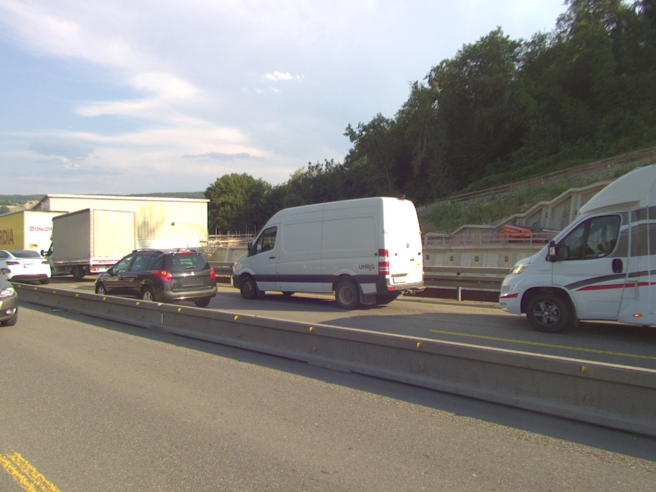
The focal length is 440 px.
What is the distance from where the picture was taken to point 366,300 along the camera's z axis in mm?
10488

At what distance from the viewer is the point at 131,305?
860 centimetres

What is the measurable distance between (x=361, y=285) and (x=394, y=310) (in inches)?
41.9

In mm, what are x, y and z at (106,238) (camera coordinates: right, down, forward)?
(-10462, -370, 20394)

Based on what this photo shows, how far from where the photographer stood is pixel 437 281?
12588mm

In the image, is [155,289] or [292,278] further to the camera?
[292,278]

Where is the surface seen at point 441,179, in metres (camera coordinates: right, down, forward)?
(19.81, -11.39, 78.57)

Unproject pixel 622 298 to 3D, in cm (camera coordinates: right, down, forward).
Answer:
(463, 81, 722)

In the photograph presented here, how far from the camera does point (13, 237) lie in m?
27.1

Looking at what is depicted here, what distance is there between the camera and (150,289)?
33.6ft

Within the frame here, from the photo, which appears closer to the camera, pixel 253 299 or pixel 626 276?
pixel 626 276

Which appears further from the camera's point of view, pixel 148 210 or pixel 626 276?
pixel 148 210

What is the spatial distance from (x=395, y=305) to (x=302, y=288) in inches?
97.2

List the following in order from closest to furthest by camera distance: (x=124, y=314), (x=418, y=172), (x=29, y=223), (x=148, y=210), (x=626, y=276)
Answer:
(x=626, y=276) < (x=124, y=314) < (x=29, y=223) < (x=148, y=210) < (x=418, y=172)

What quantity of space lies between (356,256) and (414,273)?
5.16 feet

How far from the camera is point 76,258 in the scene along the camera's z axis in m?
20.7

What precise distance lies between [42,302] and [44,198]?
179 feet

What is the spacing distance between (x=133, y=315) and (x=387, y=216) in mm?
5857

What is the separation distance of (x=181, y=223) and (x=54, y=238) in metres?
50.7

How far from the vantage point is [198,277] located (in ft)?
33.4

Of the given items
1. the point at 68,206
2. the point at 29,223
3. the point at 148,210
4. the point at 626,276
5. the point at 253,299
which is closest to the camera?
the point at 626,276

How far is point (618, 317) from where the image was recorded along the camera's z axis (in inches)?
286

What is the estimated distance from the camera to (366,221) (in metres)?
10.5
